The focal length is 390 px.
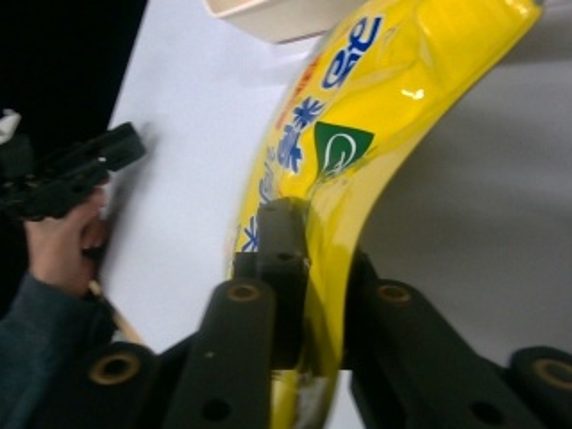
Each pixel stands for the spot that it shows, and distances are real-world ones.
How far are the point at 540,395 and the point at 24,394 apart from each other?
434 millimetres

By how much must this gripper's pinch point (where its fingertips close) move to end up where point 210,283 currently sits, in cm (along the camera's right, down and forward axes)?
(-5.4, 4.2, 15.7)

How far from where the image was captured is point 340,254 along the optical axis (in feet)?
0.252

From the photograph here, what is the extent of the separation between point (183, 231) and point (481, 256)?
224 millimetres

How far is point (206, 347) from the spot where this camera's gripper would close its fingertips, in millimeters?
58

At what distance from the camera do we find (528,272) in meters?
0.139

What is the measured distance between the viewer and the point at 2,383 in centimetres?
34.7

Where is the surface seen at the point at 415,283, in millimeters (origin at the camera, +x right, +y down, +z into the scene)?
(54, 29, 166)

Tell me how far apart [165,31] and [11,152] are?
222 millimetres

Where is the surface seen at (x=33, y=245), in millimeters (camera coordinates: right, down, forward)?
(-257, 32, 374)

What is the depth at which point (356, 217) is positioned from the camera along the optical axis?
7.7cm

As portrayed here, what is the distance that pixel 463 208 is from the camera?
160 millimetres

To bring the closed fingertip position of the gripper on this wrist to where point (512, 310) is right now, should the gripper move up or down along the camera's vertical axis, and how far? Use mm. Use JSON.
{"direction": "down", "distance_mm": 27}

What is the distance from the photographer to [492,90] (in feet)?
0.531

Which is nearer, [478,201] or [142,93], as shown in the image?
[478,201]

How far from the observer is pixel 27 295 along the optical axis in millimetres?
361

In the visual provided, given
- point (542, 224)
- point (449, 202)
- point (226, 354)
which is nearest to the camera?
point (226, 354)

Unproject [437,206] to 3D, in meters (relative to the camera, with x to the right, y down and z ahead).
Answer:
(0.063, -0.003, 0.168)

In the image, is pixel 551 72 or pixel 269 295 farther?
pixel 551 72

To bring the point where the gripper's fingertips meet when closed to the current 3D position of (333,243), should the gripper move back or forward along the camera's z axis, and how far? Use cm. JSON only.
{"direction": "back", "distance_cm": 3.3}

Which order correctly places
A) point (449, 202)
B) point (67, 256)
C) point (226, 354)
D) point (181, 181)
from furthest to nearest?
point (67, 256) > point (181, 181) > point (449, 202) > point (226, 354)

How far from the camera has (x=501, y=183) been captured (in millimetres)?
152

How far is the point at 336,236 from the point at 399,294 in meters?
0.016

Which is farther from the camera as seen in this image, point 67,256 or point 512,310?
point 67,256

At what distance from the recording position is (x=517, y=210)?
0.146 meters

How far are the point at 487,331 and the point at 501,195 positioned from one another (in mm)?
50

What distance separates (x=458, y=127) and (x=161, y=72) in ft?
1.159
